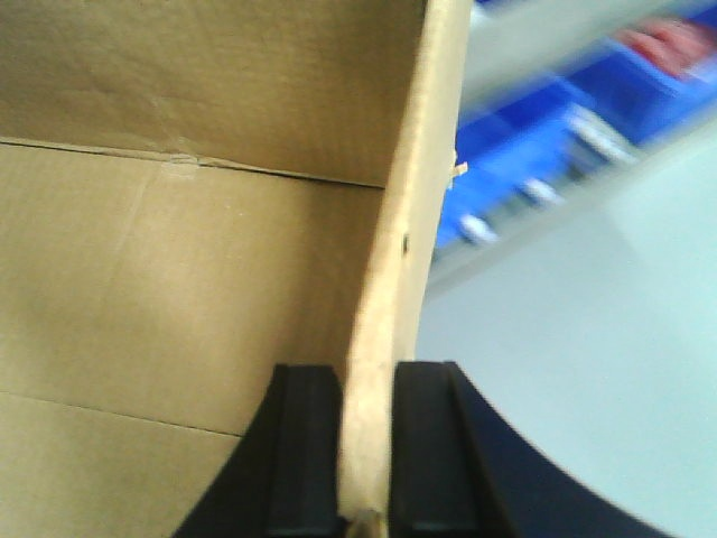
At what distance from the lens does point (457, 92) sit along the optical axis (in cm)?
22.0

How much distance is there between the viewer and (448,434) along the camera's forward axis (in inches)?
3.57

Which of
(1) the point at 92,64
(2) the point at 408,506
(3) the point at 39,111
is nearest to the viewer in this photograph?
(2) the point at 408,506

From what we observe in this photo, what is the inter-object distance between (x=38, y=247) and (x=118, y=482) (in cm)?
14.5

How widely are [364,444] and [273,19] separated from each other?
0.189 metres

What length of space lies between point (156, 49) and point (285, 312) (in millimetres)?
144

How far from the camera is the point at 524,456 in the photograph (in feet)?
0.263

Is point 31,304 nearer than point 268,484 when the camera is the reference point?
No

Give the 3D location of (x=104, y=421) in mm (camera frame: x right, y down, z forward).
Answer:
(-131, 88, 289)

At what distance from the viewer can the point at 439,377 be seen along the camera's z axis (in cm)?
10.3

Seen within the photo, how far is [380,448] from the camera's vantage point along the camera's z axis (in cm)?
8.8

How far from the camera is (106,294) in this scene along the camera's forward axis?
0.315 m

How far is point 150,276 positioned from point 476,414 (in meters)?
0.265

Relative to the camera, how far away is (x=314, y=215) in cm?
32.4

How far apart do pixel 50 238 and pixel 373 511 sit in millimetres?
311

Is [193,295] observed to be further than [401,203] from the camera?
Yes

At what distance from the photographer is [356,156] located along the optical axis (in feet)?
0.986

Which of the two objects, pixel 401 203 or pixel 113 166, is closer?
pixel 401 203

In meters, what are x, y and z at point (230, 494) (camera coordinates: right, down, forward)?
(-0.018, 0.034, 0.077)

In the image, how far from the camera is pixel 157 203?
0.335 meters

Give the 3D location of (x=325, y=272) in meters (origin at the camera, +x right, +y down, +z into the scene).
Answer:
(-0.018, 0.012, 0.310)

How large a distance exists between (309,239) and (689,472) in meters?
1.215

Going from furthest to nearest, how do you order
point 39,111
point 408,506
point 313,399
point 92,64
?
point 39,111 > point 92,64 > point 313,399 > point 408,506
